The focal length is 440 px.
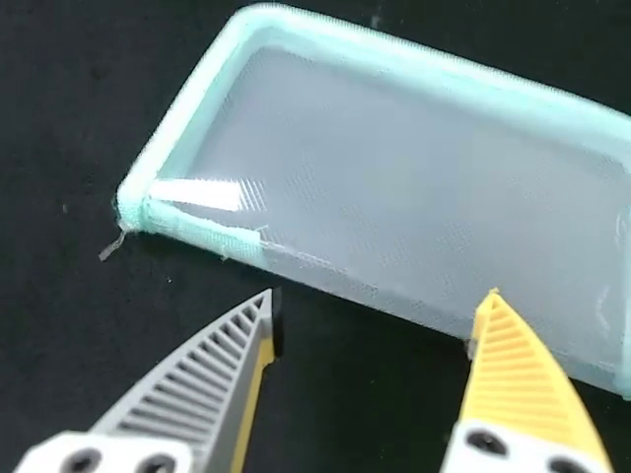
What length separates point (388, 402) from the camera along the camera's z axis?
6.92 inches

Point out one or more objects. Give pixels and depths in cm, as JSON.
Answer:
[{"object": "pouch", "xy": [414, 186], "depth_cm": 21.2}]

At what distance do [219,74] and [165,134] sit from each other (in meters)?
0.044

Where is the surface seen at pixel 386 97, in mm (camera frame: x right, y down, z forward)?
(37, -72, 231)

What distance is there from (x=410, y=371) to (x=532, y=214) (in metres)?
0.096

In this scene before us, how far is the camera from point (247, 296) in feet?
0.618

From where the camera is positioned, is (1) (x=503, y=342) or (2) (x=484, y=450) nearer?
(2) (x=484, y=450)

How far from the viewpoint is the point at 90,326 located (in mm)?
180

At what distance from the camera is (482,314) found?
119 millimetres

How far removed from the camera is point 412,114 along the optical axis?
22.8cm

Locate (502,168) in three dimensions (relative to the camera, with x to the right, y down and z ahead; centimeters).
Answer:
(9.2, -3.3, 21.9)

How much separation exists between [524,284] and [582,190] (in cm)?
6.1

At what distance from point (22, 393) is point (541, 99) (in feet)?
0.870

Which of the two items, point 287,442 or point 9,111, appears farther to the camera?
point 9,111

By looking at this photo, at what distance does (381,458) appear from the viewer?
0.168 meters

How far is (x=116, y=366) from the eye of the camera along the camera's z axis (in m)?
0.175

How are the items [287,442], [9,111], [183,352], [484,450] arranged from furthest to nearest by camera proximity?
[9,111], [287,442], [183,352], [484,450]

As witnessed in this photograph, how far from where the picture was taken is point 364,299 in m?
0.190
